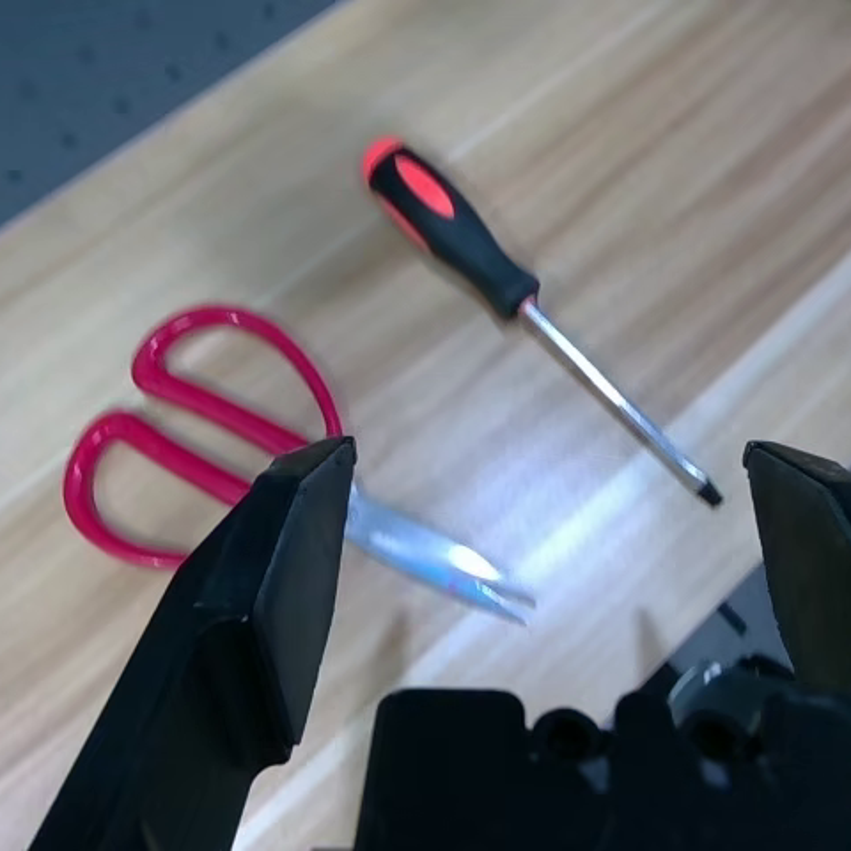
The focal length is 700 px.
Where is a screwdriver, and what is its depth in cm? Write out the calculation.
Position in the image: (412, 190)
Opposite edges: (368, 148), (721, 501)
Span in pixels = sqrt((721 - 368)**2 + (501 - 148)**2) = 499 px
True span ~ 18.3 cm
Distance from the camera = focal length * true span / span in pixels = 700 * 18.3 / 499 = 25.7 cm
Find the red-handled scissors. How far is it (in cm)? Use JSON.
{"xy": [396, 539], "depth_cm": 23.1}
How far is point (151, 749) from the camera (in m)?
0.064
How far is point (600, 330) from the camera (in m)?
0.255
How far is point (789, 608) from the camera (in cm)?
10.5
